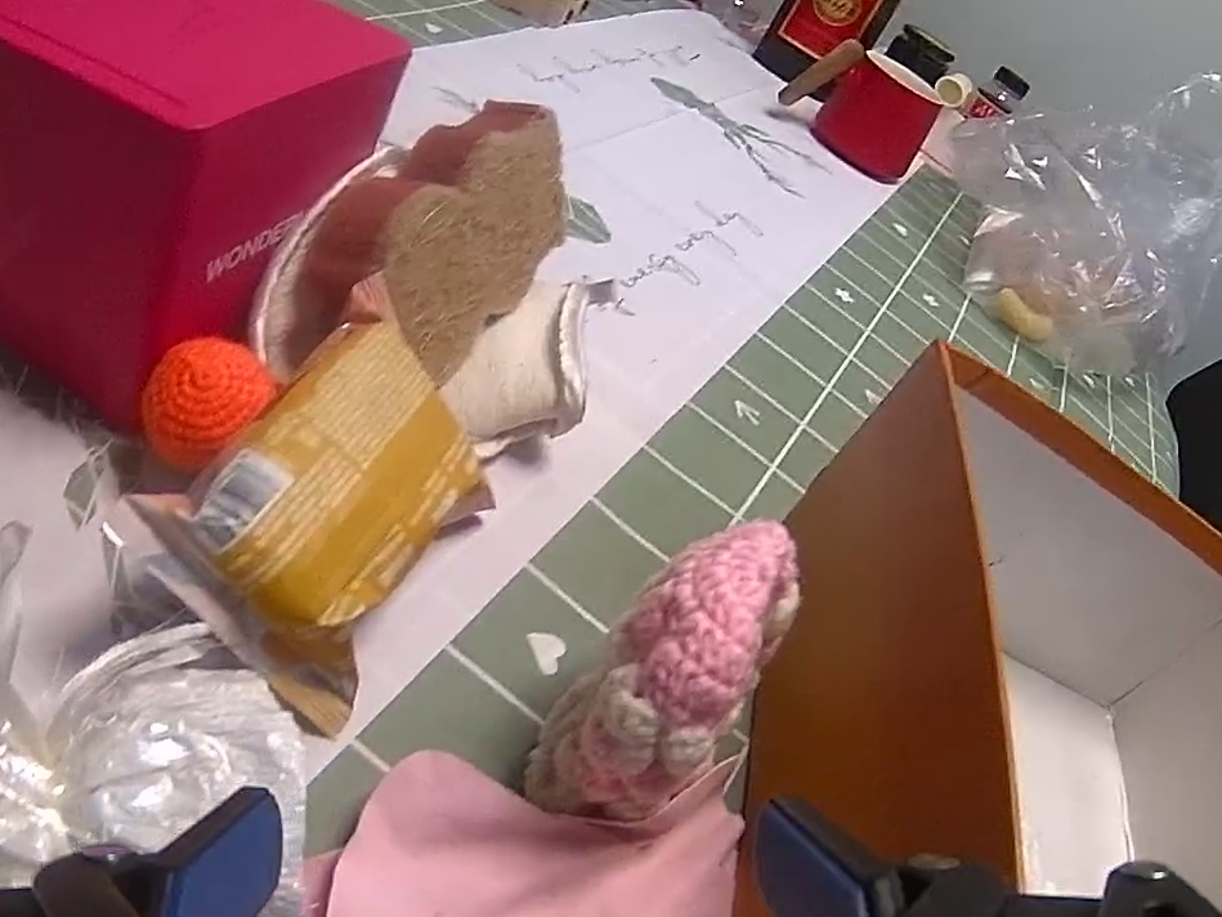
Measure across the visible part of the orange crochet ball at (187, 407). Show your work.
Actual size ≈ 4.1 cm
Edge pixels: (148, 444), (249, 350)
Size in the image = √((249 - 148)² + (444 - 350)²) = 138 px
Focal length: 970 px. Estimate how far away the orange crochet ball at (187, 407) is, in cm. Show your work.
Distance = focal length · actual size / size in the image = 970 · 4.1 / 138 = 28.8 cm
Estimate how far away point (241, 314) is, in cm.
31.2
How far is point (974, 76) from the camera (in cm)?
87.1
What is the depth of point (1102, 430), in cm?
62.0
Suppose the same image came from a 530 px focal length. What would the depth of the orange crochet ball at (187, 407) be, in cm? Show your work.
Distance = focal length · actual size / size in the image = 530 · 4.1 / 138 = 15.7 cm
